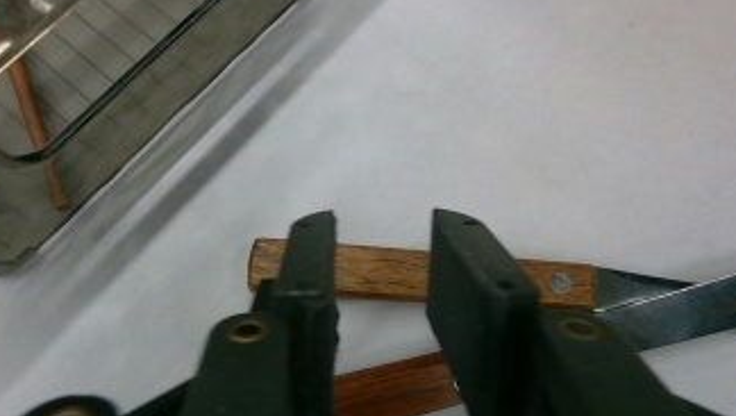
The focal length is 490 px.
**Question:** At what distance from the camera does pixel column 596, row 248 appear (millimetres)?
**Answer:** The depth is 156 millimetres.

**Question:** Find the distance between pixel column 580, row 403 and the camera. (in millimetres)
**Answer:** Around 57 millimetres.

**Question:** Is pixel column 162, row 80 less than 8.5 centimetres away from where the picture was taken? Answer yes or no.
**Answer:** no

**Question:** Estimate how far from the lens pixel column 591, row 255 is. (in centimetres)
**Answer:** Roughly 15.5 centimetres.

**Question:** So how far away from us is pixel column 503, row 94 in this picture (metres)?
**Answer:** I'd say 0.172 metres.

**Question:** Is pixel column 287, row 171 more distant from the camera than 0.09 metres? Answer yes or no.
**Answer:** yes

